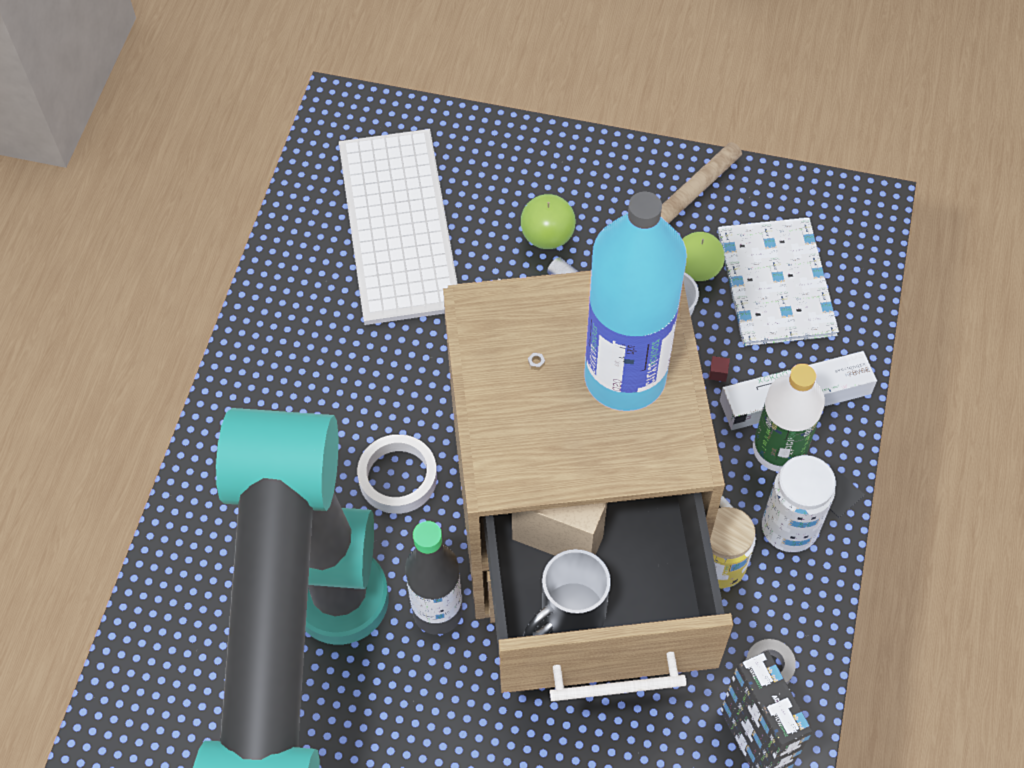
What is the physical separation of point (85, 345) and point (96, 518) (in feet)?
1.238

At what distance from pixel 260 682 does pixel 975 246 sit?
2.222m

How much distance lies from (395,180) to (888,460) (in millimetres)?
1228

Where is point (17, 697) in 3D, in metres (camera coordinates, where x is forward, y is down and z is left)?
(2.691, 0.546, 0.862)

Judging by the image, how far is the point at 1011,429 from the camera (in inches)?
115.44

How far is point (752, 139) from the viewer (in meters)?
3.269

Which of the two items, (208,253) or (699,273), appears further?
(208,253)

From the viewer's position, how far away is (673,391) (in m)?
1.648

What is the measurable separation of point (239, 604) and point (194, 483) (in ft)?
2.045

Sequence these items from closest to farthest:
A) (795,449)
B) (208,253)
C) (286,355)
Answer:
1. (795,449)
2. (286,355)
3. (208,253)

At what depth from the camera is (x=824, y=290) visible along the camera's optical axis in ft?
6.757

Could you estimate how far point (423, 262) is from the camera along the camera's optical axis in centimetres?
207.7

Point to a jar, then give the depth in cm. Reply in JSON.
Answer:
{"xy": [732, 545], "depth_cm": 178.1}

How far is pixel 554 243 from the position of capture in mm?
2069

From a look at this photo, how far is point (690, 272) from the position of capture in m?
2.045

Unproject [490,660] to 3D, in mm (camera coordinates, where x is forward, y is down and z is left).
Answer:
(1825, 327, 25)

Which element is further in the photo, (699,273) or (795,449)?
(699,273)

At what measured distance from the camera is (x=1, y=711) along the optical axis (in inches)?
105.48
